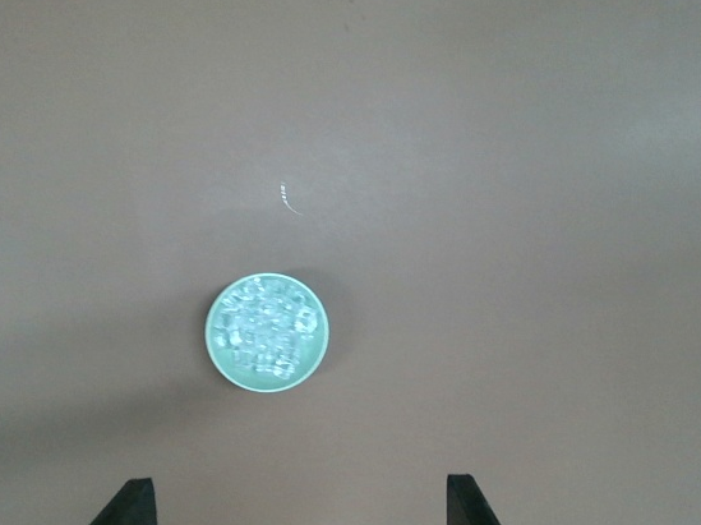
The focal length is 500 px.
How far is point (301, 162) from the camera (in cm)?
58.5
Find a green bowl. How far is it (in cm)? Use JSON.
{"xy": [264, 357], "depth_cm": 57.2}
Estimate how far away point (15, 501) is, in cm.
57.5
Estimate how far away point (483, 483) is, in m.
0.68
